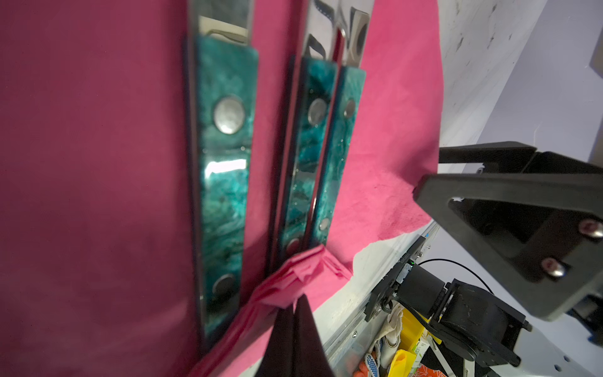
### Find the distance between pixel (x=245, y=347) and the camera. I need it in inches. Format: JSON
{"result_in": 2.9}

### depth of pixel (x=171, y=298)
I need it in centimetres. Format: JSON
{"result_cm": 6.2}

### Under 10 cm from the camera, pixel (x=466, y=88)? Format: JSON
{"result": false}

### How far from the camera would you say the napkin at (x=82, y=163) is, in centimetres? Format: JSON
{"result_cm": 3.6}

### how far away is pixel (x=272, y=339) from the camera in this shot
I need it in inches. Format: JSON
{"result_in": 2.7}

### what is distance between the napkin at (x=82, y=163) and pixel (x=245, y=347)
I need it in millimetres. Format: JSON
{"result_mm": 71}

